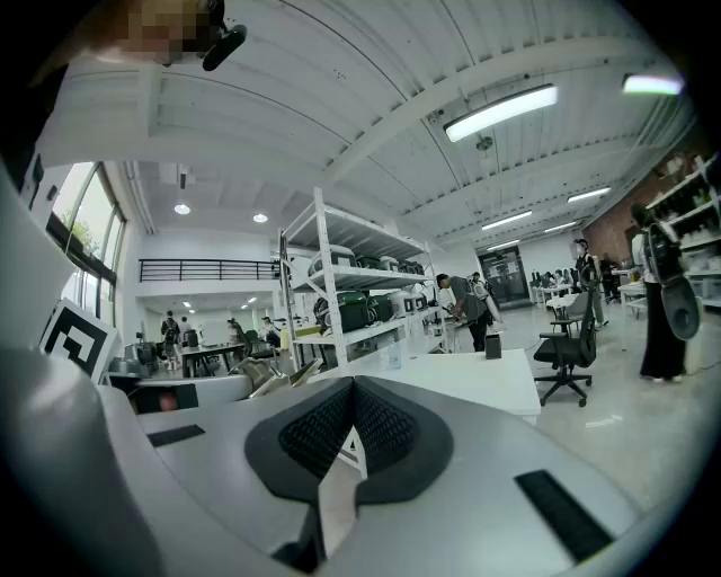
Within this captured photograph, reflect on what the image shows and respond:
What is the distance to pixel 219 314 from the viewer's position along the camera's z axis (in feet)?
13.759

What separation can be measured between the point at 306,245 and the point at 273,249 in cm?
435.1

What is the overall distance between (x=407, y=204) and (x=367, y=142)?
5.414ft

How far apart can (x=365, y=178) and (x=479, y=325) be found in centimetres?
257.5

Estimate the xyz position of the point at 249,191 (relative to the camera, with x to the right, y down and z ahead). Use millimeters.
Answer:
(-1989, -1884, 2589)

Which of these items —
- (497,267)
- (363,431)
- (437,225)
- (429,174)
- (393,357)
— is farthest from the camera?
(497,267)

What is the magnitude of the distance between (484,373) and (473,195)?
9.529 ft

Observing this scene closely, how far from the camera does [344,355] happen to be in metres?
0.911

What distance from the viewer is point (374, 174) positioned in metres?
1.975

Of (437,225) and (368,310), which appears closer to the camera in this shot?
(368,310)

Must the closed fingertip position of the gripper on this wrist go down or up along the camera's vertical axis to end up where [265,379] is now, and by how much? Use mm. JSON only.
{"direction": "down", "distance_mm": 41}

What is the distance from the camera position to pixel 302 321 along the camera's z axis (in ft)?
16.363

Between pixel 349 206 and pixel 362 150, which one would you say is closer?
pixel 362 150

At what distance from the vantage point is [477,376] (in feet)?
2.108

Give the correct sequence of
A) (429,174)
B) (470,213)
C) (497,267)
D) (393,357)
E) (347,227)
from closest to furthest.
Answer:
1. (393,357)
2. (347,227)
3. (429,174)
4. (470,213)
5. (497,267)

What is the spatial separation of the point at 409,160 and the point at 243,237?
4773 millimetres

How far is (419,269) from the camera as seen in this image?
223.9cm

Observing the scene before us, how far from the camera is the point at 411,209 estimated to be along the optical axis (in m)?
2.960

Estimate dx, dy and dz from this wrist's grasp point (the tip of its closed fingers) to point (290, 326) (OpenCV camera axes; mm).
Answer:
(-517, 215, 1172)

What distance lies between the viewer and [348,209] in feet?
7.605

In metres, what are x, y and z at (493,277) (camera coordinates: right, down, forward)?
(4.198, -0.444, 4.382)

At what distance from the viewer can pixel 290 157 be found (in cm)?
147.6

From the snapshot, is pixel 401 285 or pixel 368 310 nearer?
pixel 368 310

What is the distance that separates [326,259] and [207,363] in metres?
2.272

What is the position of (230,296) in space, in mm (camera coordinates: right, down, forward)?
(-3751, 138, 4396)

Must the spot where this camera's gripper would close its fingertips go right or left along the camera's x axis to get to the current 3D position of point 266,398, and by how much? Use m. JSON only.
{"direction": "left", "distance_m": 0.038}

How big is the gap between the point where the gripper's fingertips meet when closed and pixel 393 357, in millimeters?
977
